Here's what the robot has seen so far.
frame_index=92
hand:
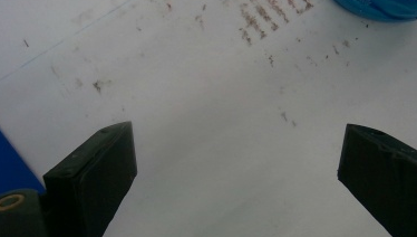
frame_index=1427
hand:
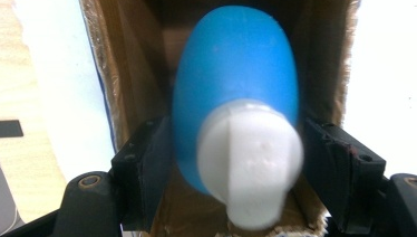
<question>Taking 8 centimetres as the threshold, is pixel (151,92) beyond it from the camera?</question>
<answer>yes</answer>
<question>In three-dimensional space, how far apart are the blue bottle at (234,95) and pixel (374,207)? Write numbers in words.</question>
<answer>five centimetres</answer>
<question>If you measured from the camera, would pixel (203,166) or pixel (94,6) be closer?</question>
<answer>pixel (203,166)</answer>
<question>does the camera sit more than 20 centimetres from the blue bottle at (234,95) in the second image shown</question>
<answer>no</answer>
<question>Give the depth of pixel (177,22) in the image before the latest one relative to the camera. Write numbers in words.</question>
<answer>eighteen centimetres</answer>
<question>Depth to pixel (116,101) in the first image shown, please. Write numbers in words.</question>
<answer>eighteen centimetres</answer>
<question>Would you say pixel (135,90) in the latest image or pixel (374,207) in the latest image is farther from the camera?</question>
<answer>pixel (135,90) in the latest image</answer>
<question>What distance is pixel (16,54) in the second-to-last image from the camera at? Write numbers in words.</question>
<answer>seventeen centimetres</answer>
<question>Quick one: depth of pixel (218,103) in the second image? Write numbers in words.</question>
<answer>seven centimetres</answer>
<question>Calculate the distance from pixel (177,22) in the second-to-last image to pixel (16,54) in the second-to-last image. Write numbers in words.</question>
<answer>twelve centimetres</answer>
